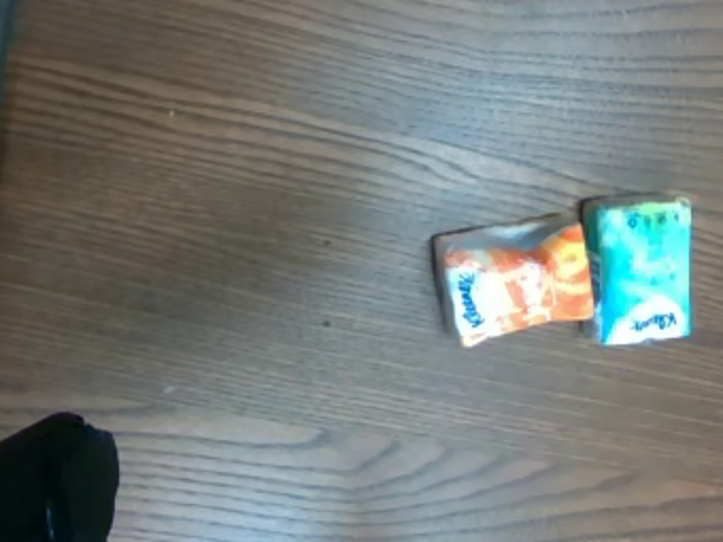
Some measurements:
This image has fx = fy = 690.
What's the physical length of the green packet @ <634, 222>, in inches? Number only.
3.0
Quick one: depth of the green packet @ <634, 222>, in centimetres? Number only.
34.9
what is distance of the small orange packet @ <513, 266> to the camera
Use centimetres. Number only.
34.1
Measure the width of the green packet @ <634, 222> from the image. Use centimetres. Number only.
5.1
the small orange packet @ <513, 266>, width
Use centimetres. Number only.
7.5
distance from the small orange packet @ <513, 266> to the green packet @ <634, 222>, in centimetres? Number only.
6.6
